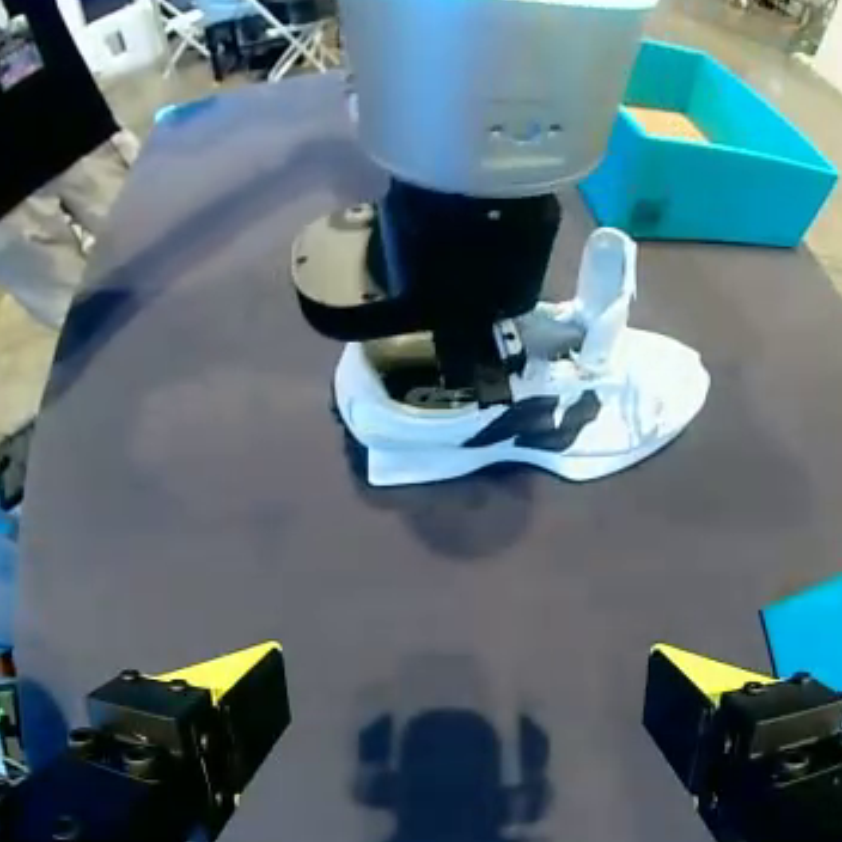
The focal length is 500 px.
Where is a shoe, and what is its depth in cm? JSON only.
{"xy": [603, 391], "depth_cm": 33.3}
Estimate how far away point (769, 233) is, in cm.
50.5
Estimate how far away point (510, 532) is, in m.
0.368
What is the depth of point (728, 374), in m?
0.438
